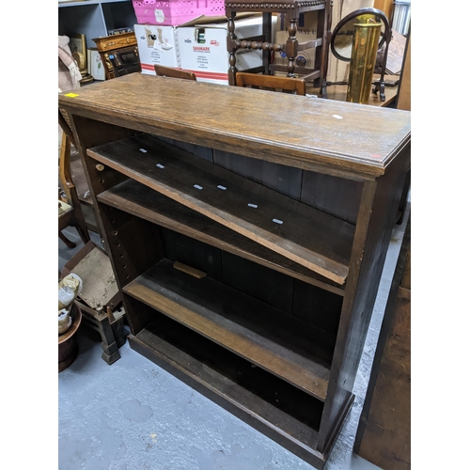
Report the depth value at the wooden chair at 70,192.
221.4 centimeters
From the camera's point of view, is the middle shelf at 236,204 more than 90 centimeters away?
Yes
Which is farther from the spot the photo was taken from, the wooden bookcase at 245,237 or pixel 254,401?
Pixel 254,401
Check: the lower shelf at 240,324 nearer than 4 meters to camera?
Yes
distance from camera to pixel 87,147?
161.7 centimeters
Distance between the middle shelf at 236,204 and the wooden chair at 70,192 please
104.4 centimeters
